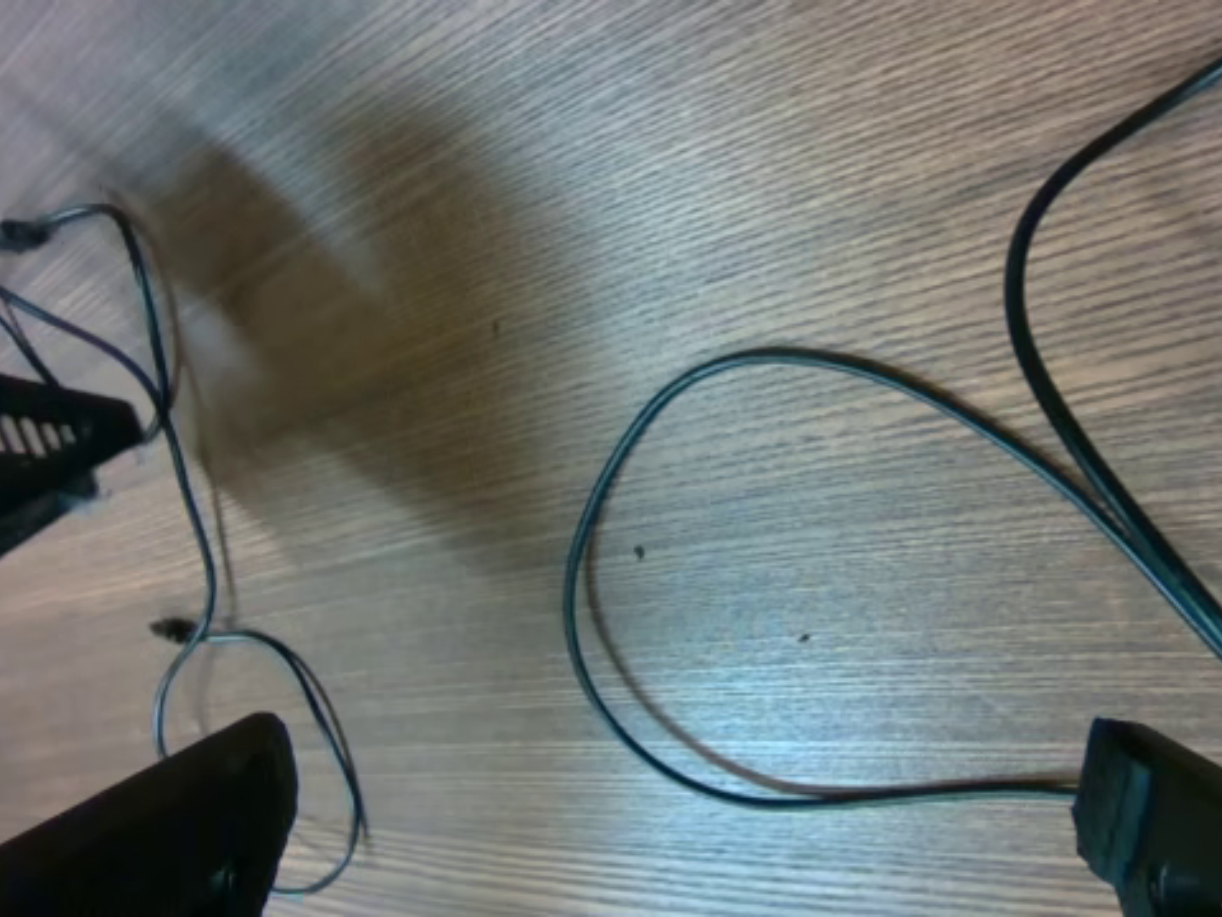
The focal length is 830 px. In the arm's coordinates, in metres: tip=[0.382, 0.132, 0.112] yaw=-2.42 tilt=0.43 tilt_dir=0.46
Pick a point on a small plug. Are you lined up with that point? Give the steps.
Small plug: at (11, 238)
Spot straight below the gripper: (910, 456)
Gap right in the image ≈ -0.370 m
Gap up in the image ≈ 0.042 m
Image right, in the arm's axes = (cos(yaw), sin(yaw)) = (cos(-2.42), sin(-2.42)) = (-0.751, -0.661)
Image up, in the arm's axes = (-sin(yaw), cos(yaw)) = (0.661, -0.751)
Move = gap right × image right + gap up × image up = -0.370 × (-0.751, -0.661) + 0.042 × (0.661, -0.751) = (0.306, 0.213) m
Goal = tip + move = (0.382, 0.132) + (0.306, 0.213) = (0.688, 0.345) m
Distance to move = √(0.306² + 0.213²) = 0.373 m
Lined up (within 0.02 m)? 0.373 ≥ 0.02, so no
